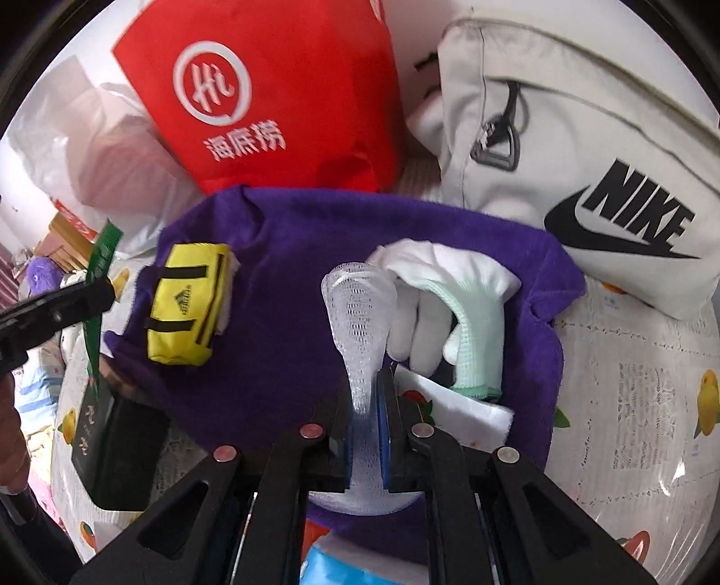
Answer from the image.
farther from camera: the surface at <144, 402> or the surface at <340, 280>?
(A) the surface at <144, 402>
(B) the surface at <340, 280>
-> A
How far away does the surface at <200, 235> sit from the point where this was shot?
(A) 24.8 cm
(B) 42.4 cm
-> A
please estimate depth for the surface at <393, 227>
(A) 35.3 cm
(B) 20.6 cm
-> B
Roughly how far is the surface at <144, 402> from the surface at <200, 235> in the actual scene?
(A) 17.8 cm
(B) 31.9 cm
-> A
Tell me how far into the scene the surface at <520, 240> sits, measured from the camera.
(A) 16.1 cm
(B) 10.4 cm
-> A
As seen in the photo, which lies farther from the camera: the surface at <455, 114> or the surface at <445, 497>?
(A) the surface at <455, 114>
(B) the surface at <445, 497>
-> A
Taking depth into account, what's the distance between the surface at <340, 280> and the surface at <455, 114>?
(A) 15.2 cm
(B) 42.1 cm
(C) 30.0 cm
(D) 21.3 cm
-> A
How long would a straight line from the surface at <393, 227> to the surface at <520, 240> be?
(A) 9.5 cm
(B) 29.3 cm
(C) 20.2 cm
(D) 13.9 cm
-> A
